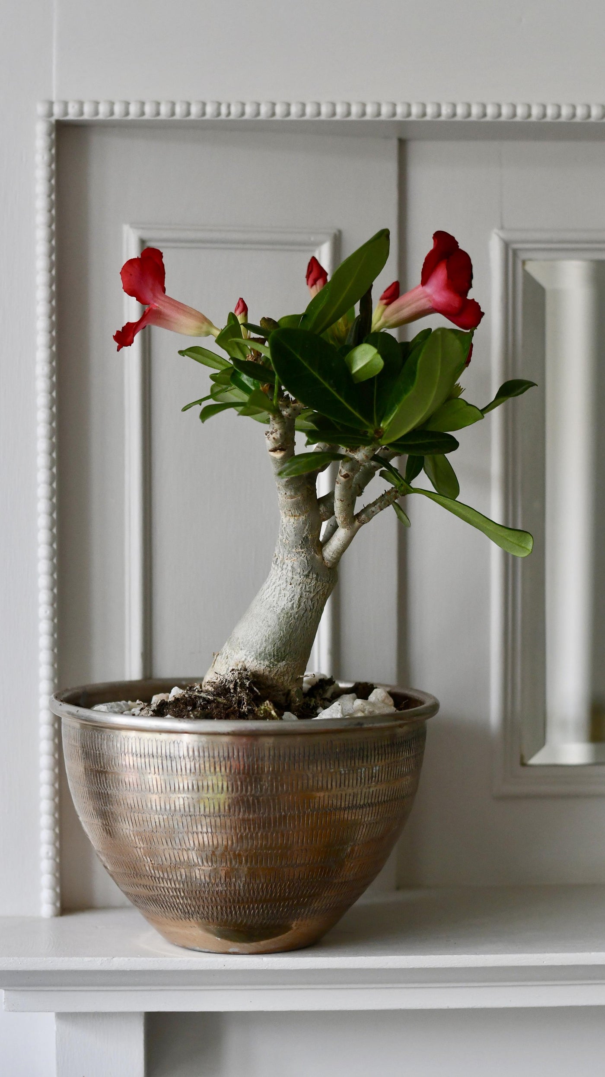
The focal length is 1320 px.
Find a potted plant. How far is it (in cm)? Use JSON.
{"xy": [263, 730], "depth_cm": 75.7}
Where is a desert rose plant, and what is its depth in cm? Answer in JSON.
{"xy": [337, 423], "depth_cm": 75.8}
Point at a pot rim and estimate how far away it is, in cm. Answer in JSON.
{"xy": [213, 726], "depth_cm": 75.4}
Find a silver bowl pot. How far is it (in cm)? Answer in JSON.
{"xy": [241, 811], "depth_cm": 76.1}
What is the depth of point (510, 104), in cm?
93.8
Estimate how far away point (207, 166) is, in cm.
95.8
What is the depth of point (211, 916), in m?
0.785
